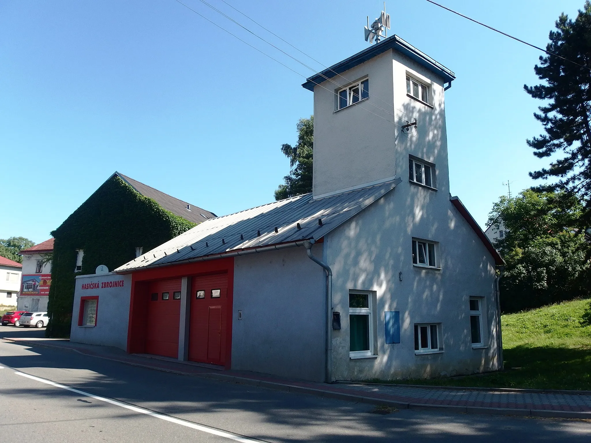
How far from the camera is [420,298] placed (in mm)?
13672

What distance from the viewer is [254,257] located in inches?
517

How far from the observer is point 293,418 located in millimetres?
7047

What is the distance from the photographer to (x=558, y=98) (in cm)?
1666

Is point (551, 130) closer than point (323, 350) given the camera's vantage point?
No

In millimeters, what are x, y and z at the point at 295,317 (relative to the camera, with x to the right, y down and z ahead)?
(11, 2477, 11492)

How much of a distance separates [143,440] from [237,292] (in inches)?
318

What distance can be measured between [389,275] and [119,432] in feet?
28.1

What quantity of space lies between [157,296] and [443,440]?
14935mm

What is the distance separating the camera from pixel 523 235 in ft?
128

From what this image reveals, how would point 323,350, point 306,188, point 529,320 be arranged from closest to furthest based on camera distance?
point 323,350
point 529,320
point 306,188

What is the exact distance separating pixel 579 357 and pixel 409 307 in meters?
7.44

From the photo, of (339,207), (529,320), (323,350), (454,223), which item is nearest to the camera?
(323,350)

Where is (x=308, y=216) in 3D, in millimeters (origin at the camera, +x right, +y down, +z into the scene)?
(399, -166, 13805)

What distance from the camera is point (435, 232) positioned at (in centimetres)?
1488

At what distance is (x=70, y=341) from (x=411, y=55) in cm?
2109

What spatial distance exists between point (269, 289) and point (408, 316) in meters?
4.22

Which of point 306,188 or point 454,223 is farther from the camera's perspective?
point 306,188

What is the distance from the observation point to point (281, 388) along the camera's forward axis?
32.7 ft

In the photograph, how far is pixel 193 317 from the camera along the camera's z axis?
16344 millimetres

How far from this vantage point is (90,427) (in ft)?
19.8

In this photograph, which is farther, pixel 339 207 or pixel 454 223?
pixel 454 223

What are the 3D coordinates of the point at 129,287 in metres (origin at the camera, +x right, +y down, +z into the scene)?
(-7.30, 2.92, 19.52)
